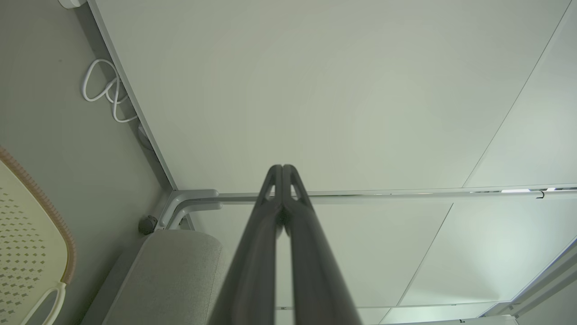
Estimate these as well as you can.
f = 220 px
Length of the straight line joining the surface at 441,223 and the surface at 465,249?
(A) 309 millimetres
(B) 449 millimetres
(A)
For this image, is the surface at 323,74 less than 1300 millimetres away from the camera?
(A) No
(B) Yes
(B)
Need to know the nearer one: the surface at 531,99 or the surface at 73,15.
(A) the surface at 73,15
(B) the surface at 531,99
(A)
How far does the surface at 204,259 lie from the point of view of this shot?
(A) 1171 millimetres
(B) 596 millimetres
(B)
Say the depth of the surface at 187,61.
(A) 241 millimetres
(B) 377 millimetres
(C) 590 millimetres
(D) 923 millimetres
(C)
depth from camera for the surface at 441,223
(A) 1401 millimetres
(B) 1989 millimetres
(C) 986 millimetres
(C)
